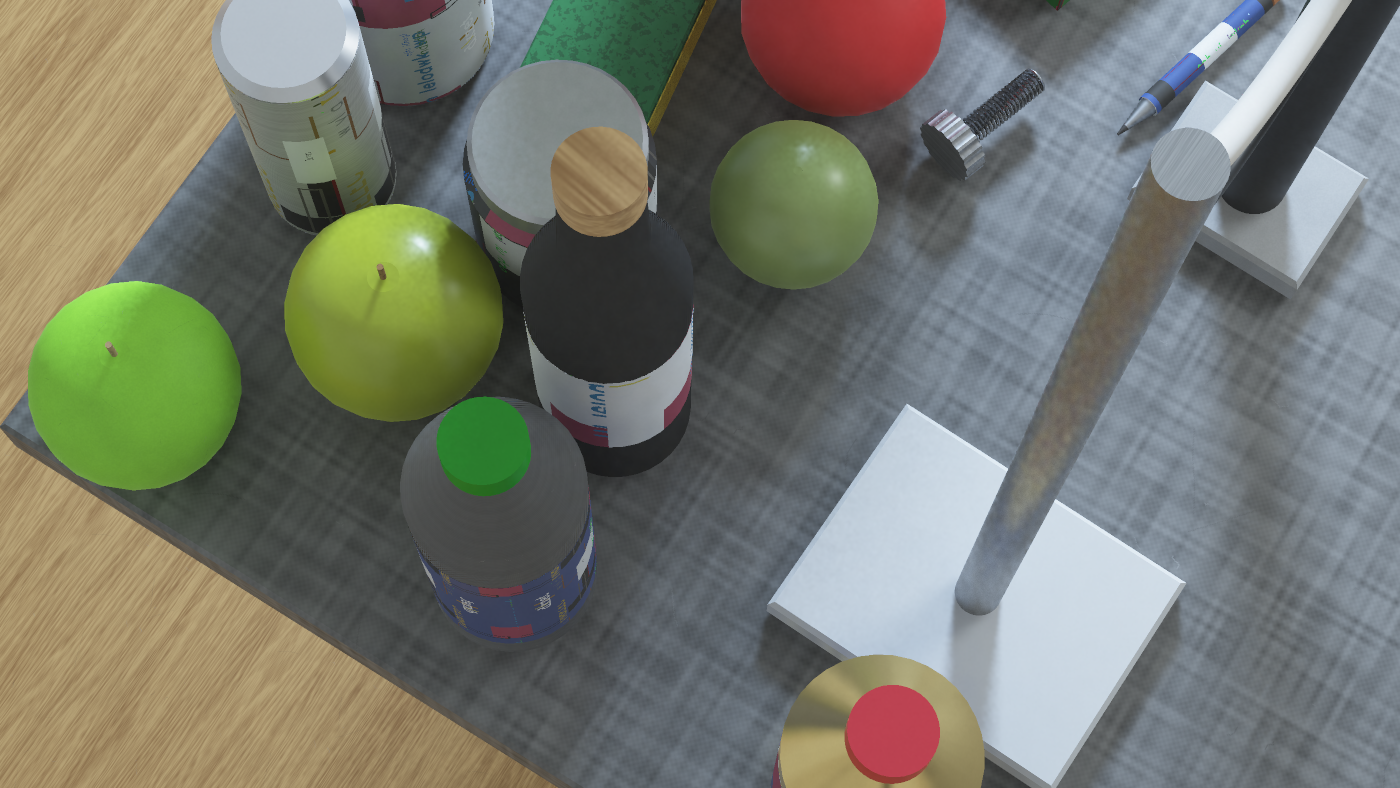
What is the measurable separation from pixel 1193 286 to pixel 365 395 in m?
0.337

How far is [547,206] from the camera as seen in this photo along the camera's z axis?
0.892 m

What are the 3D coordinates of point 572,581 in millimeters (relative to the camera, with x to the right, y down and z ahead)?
(-46, 68, 884)

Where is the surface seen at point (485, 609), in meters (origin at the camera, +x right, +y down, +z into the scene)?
(-0.077, 0.077, 0.875)

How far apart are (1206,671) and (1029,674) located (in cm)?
7.2

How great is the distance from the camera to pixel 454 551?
32.39 inches

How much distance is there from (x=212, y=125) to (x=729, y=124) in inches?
36.54

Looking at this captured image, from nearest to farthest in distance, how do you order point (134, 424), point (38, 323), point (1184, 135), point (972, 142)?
point (1184, 135), point (134, 424), point (972, 142), point (38, 323)

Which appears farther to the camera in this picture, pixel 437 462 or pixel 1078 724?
pixel 1078 724

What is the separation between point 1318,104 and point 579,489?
0.304m

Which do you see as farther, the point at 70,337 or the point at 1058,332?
the point at 1058,332

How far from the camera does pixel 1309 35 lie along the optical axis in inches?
26.87

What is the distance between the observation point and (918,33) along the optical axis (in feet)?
3.141

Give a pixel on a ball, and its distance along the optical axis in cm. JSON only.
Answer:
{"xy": [793, 204], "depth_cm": 93.0}

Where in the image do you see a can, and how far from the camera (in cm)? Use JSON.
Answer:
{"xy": [306, 106], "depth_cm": 87.5}

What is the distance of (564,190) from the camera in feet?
2.461

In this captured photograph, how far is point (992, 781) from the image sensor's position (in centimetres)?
92.6

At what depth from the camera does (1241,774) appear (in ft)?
3.043

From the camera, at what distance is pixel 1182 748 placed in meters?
0.930
